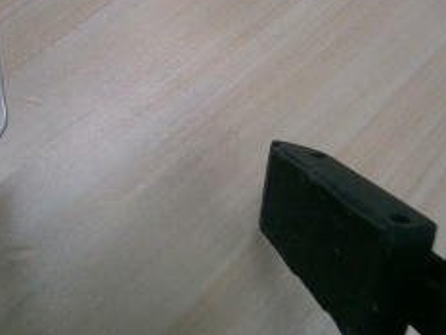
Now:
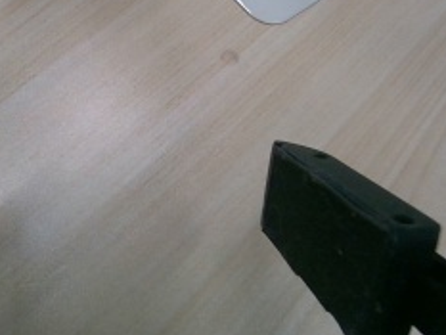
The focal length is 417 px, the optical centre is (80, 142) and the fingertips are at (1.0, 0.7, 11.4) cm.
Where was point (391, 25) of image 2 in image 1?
out of view
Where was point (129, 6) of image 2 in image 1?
out of view
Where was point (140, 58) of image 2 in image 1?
out of view
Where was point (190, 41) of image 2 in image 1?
out of view
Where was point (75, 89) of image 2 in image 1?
[149, 17]
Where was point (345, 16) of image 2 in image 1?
out of view
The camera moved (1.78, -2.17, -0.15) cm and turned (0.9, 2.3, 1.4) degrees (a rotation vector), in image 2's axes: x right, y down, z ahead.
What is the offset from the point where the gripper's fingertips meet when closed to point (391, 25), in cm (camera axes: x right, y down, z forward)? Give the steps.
Match in image 1: out of view, so can't triangulate
Depth by eye ≈ 15.6 cm
Right of the camera ≈ 11.8 cm
Down from the camera ≈ -4.4 cm
From the fingertips = (right, down, depth) - fingertips = (11.8, -4.4, 15.6) - (1.0, 0.7, 11.4) = (10.8, -5.1, 4.2) cm
Would the fingertips close on that exact spot? no
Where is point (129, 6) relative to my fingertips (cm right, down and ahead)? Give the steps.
Match in image 1: out of view, so can't triangulate
Depth by eye ≈ 15.3 cm
Right of the camera = (x - centre x) * depth / focal length = (129 - 80) * 15.3 / 417 = 1.8 cm
Down from the camera = (y - centre y) * depth / focal length = (6 - 142) * 15.3 / 417 = -5.0 cm
From the fingertips = (right, down, depth) - fingertips = (1.8, -5.0, 15.3) - (1.0, 0.7, 11.4) = (0.8, -5.7, 3.9) cm
Would the fingertips close on that exact spot? no
